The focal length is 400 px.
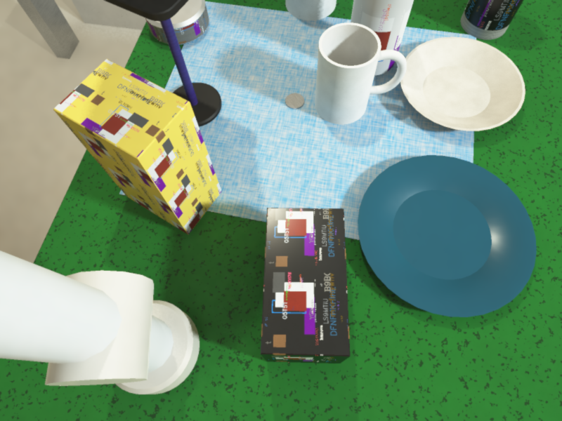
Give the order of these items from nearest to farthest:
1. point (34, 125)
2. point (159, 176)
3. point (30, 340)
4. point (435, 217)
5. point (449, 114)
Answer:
point (30, 340), point (159, 176), point (435, 217), point (449, 114), point (34, 125)

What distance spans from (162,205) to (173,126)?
0.319 ft

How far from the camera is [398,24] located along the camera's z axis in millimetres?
453

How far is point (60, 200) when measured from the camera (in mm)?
1415

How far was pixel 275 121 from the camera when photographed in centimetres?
50.2

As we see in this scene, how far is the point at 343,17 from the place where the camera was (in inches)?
22.70

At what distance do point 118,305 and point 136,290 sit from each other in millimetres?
17

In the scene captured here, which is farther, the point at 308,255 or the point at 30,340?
the point at 308,255

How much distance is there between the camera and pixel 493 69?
1.675ft

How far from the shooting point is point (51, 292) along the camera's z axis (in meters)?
0.203

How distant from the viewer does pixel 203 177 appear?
405 millimetres

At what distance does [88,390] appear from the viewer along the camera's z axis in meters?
0.379

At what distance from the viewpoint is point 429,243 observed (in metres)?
0.425

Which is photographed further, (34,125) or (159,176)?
(34,125)

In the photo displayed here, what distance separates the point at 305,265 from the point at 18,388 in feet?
0.984

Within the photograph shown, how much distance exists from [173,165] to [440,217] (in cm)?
28.6

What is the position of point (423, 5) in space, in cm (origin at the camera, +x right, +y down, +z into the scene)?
(20.6, -29.7, 58.1)

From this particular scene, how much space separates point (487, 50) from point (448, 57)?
4.8cm

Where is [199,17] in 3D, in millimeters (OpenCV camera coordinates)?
(-110, -261, 542)

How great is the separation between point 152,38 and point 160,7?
0.922ft

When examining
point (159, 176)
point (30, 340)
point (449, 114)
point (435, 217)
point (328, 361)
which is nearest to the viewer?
point (30, 340)

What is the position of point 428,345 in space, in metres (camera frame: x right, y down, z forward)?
(0.143, 0.130, 0.387)

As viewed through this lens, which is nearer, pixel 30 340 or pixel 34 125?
pixel 30 340
